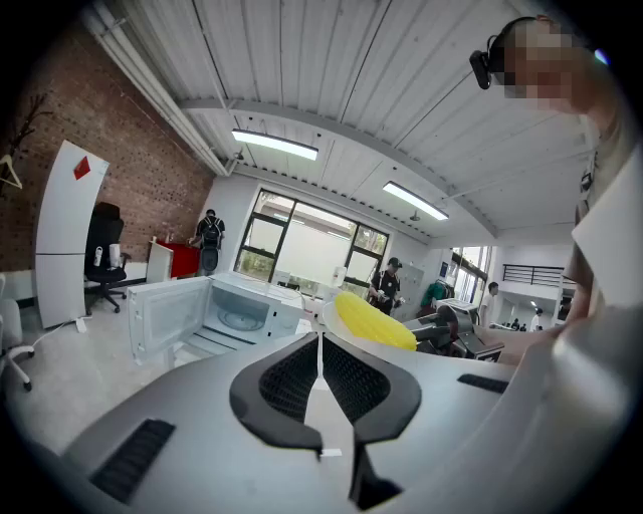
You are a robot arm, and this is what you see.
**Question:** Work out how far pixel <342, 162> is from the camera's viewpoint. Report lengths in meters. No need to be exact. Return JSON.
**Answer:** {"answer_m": 2.2}

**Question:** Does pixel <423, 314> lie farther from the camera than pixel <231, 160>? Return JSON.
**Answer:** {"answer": true}

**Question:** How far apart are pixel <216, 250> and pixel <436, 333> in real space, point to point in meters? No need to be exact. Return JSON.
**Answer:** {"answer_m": 3.2}

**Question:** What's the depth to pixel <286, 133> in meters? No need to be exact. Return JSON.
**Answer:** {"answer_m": 1.9}

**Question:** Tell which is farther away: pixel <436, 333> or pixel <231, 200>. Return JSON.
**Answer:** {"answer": "pixel <231, 200>"}

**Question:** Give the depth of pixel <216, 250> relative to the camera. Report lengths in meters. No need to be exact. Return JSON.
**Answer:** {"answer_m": 2.5}

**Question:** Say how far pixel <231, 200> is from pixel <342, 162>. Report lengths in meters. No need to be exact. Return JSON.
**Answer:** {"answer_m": 2.6}

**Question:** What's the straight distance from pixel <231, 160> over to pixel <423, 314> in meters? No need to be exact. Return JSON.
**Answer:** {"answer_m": 6.3}

